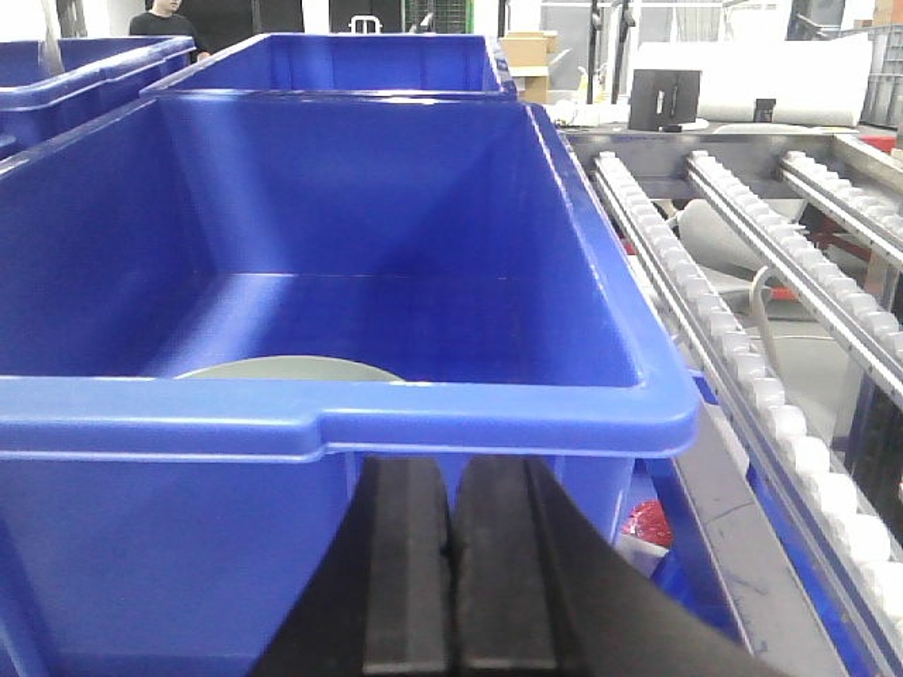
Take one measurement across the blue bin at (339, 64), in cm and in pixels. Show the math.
Physical span ≈ 33.7 cm
Edges: (200, 62), (507, 68)
Apparent span = √((507 - 200)² + (68 - 62)²) = 307 px
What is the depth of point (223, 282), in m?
0.65
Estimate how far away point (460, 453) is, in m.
0.21
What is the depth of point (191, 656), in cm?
29.3
